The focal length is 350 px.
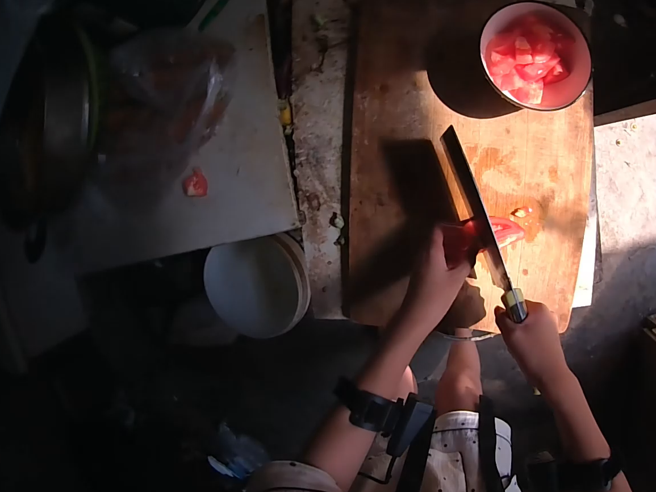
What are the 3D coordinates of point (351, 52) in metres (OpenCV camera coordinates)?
(0.022, -0.268, 0.434)

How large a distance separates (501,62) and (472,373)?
0.70 meters

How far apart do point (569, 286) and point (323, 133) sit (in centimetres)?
42.4

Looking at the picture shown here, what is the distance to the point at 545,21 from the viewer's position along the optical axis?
0.945 feet

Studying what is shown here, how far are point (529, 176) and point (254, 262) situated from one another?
1131mm

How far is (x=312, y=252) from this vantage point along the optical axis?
1.718 ft

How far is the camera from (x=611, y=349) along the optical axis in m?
1.13

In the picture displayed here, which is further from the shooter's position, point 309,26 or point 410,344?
point 309,26

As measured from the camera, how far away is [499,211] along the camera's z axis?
0.42 m

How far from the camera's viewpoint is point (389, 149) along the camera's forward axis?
1.436 feet

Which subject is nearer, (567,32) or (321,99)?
(567,32)

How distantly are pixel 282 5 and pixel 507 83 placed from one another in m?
0.37

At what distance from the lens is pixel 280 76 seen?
1.603 feet

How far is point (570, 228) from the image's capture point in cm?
39.9

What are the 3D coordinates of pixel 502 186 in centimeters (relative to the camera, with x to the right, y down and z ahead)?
(22.6, -7.9, 41.3)

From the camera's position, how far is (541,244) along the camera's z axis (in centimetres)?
41.6

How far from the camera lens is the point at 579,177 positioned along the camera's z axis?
38.0 centimetres

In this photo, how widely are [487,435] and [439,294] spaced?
0.38 m

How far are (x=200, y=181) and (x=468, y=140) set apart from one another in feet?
1.25

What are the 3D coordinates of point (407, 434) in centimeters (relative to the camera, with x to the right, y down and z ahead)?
(7.6, 20.3, 32.8)
